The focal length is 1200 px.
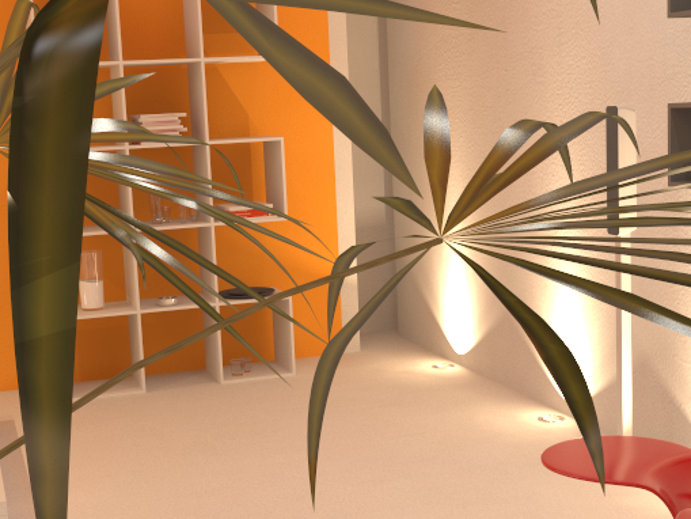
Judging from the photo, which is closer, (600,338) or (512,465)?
(512,465)

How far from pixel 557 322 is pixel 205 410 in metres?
1.64

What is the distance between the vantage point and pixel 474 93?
229 inches

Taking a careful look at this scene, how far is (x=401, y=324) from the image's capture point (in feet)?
23.0

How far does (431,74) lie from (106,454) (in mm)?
2667

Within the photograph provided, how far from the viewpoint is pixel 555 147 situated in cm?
125

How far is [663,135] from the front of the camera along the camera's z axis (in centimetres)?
434

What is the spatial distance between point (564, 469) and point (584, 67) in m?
2.27

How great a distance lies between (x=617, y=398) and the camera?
4348 mm

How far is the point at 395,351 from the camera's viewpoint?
21.8 feet

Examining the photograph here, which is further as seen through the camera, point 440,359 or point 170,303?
point 440,359

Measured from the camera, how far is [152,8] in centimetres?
611

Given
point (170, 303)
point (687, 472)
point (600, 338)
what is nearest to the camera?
point (687, 472)

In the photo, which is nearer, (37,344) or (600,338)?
(37,344)

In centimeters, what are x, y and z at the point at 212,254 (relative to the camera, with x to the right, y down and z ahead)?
(-66, -2, 595)

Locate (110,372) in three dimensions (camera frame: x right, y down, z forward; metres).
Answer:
(-1.23, 0.59, 6.24)

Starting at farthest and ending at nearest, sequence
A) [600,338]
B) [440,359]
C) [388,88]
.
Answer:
[388,88] > [440,359] > [600,338]

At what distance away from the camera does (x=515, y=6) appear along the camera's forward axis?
5.34 m

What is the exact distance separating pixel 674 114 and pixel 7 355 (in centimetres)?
366

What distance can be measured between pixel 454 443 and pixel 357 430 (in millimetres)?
463

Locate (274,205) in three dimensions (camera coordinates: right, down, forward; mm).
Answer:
(-364, -276, 6198)

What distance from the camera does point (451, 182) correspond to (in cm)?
616

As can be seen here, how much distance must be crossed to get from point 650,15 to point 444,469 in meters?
1.81
